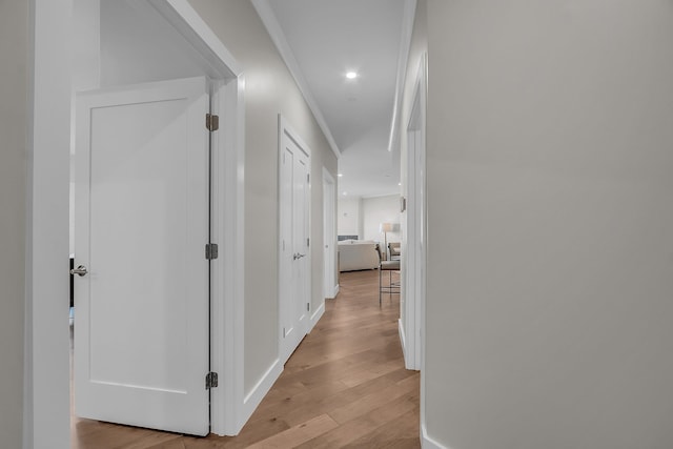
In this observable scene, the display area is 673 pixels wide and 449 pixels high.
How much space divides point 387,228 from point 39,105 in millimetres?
11767

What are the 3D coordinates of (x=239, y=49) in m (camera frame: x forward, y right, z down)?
(1.76, -0.55, -0.99)

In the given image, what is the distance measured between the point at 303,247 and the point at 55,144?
2.58 metres

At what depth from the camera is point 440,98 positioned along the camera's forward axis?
1.45 metres

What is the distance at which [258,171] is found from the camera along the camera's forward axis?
205 centimetres

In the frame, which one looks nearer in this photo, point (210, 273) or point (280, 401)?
point (210, 273)

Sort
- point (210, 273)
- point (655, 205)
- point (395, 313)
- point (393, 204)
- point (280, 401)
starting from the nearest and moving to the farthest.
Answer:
point (655, 205), point (210, 273), point (280, 401), point (395, 313), point (393, 204)

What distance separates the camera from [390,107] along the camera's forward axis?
12.4 feet

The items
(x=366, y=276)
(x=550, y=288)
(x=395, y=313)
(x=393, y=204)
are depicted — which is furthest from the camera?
(x=393, y=204)

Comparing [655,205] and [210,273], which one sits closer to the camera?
[655,205]

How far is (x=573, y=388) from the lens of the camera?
1075 mm

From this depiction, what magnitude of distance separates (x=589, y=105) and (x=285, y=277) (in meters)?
2.22

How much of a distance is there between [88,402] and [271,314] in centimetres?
114

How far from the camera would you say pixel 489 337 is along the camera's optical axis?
1291 millimetres

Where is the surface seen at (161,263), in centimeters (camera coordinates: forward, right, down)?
(172, -97, 21)

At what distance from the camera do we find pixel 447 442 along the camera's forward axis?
142 centimetres

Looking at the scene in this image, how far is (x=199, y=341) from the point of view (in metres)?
1.67

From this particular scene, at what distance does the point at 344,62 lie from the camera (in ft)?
8.98

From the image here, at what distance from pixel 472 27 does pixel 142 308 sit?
2152mm

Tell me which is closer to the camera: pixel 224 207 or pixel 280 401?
pixel 224 207

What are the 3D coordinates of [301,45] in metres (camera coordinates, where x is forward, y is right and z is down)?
(2.51, -0.28, -1.44)

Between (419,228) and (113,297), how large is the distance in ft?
6.81

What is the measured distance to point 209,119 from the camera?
66.2 inches
